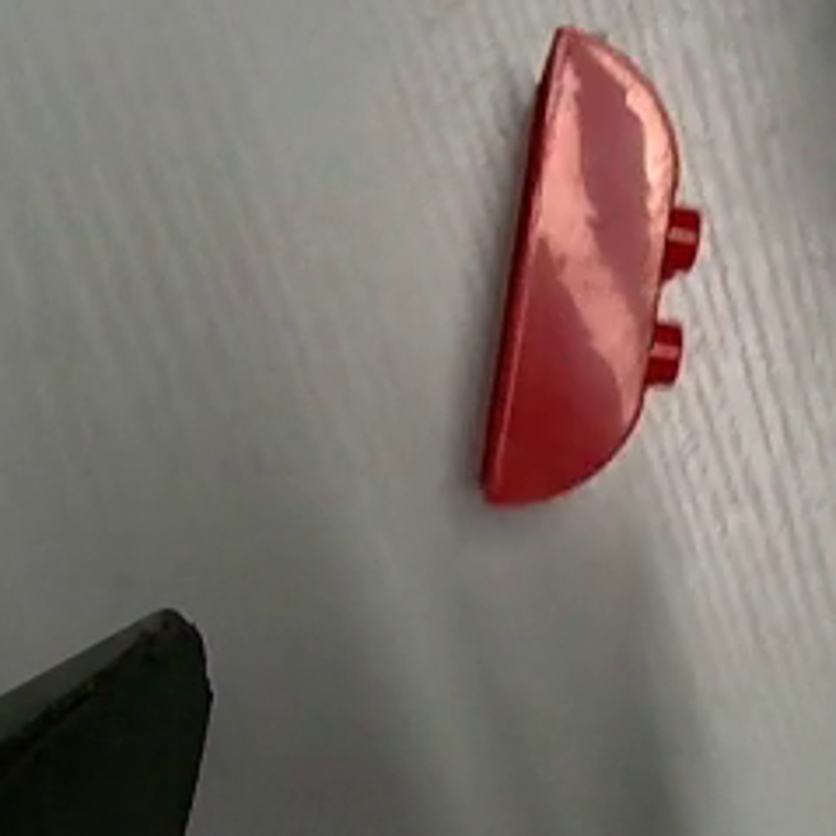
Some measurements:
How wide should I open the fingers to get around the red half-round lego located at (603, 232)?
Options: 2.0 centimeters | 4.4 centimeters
2.0 centimeters
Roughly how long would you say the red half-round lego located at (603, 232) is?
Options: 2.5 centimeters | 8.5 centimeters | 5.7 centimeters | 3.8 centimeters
5.7 centimeters
